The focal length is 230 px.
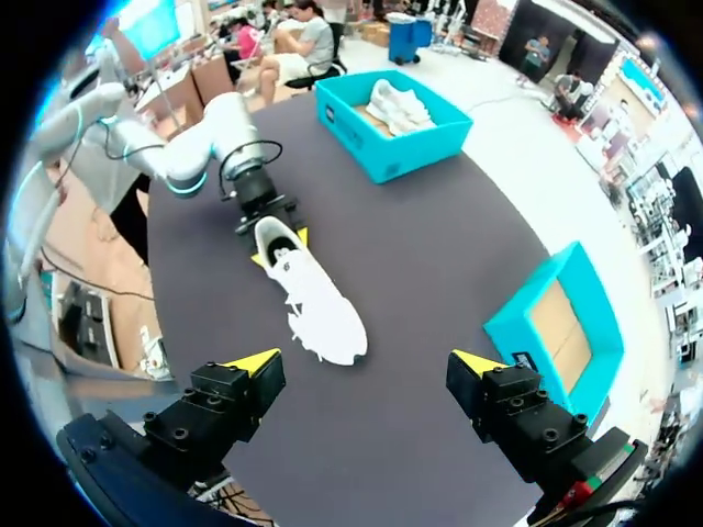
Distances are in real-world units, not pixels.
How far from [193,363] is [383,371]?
40.5 centimetres

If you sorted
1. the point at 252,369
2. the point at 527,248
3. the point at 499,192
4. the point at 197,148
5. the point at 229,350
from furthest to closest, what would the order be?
the point at 499,192 > the point at 527,248 > the point at 229,350 > the point at 197,148 > the point at 252,369

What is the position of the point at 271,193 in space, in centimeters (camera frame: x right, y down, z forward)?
(-16.7, -13.4, 36.7)

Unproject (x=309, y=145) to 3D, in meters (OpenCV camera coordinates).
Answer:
(-0.165, -0.356, 0.578)

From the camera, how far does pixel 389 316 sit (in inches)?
17.03

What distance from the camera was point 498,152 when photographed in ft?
5.86

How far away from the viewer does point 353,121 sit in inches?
18.19

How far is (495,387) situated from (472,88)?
383.0 cm

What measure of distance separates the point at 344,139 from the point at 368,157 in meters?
0.12

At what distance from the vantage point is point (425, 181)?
553mm

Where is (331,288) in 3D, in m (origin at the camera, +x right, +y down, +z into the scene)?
(-0.058, 0.029, 0.373)

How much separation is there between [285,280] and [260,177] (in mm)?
189

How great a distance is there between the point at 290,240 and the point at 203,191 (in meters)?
0.38

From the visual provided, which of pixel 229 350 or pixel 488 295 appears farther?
pixel 488 295

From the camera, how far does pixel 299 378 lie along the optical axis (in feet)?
1.25

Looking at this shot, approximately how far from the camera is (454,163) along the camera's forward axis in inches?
23.24

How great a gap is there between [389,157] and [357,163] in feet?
0.43

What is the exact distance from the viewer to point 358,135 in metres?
0.48

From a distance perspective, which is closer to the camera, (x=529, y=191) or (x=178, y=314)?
(x=178, y=314)

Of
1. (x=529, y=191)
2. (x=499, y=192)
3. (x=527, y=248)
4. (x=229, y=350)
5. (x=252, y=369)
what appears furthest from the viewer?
(x=529, y=191)

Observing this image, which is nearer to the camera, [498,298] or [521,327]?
[521,327]

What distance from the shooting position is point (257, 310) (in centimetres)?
41.9

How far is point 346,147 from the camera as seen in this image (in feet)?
1.86
